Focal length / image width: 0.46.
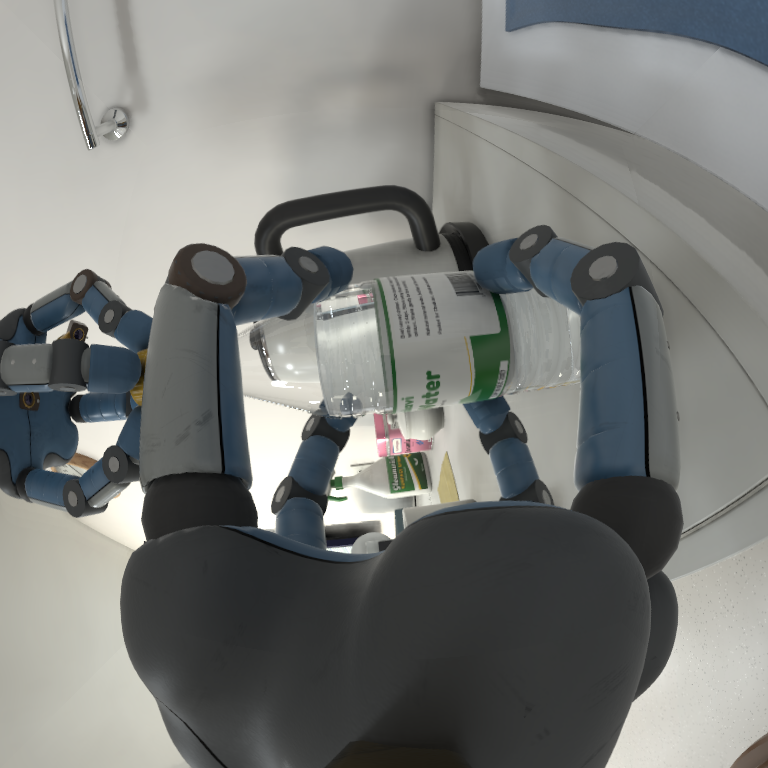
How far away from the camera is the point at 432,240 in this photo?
0.290 metres

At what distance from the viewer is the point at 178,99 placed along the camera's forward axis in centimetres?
28.5

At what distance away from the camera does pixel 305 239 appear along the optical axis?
1.591ft

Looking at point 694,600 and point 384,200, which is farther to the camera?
point 694,600

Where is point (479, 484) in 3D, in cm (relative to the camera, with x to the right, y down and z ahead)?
(11.8, 12.4, 41.1)

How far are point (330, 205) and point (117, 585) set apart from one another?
255.0 centimetres

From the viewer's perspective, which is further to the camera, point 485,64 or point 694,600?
point 694,600

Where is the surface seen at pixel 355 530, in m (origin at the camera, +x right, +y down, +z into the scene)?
(-0.137, 0.704, 1.588)

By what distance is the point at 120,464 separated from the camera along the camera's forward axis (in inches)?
5.41

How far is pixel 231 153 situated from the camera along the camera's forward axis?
1.191 feet

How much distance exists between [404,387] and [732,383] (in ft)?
0.415

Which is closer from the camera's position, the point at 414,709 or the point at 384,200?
the point at 414,709

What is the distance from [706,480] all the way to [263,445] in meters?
0.939

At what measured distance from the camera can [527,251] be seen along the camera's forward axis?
0.357ft

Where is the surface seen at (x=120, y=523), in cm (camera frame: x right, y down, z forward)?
(-138.7, 73.4, 138.6)

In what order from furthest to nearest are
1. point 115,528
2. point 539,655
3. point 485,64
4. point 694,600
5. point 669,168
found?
1. point 115,528
2. point 694,600
3. point 485,64
4. point 669,168
5. point 539,655

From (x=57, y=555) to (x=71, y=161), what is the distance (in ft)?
6.468

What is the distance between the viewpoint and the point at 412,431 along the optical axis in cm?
57.4

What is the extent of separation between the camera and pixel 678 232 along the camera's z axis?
0.309 ft

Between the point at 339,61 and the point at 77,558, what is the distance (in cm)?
238.5

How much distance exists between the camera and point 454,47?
0.935 feet

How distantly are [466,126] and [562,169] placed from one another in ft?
0.573

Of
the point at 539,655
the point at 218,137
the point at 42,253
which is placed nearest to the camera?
the point at 539,655
